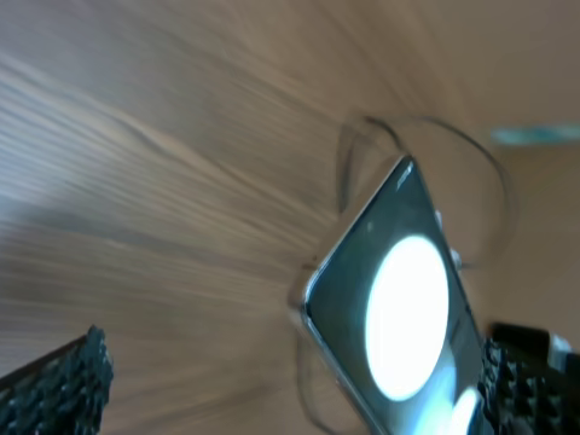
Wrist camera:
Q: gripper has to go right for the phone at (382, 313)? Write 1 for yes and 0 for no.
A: 1
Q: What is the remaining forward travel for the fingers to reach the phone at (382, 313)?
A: 3 centimetres
